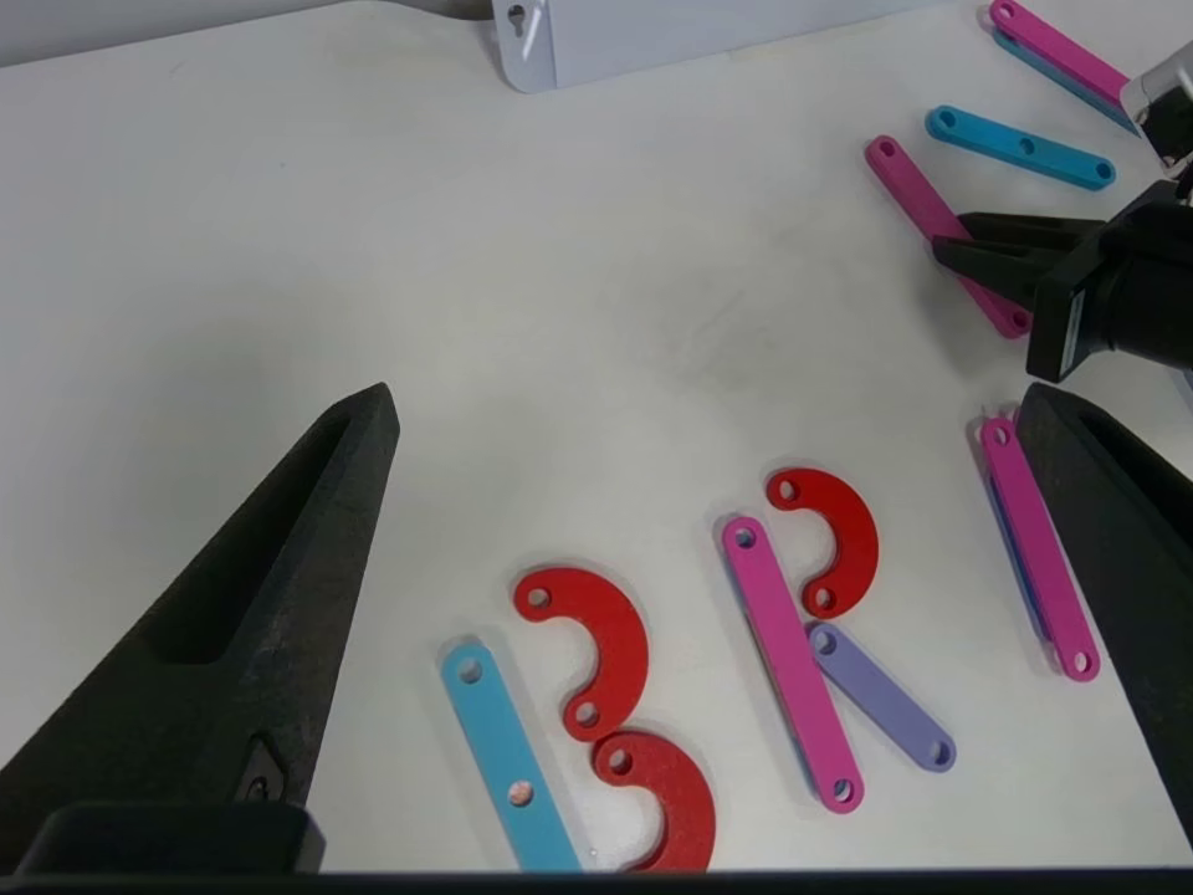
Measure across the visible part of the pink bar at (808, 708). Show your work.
Real size ≈ 13.0 cm
Endpoints: (736, 518), (848, 812)
Size in pixels = √((848 - 736)² + (812 - 518)²) = 315 px
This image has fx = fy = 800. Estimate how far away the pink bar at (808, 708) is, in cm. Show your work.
Depth = focal length × real size / size in pixels = 800 × 13.0 / 315 = 33.0 cm
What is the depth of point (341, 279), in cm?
34.5
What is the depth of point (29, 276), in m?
0.32
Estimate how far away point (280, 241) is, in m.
0.34
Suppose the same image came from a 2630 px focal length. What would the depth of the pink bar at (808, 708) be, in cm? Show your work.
Depth = focal length × real size / size in pixels = 2630 × 13.0 / 315 = 108.5 cm
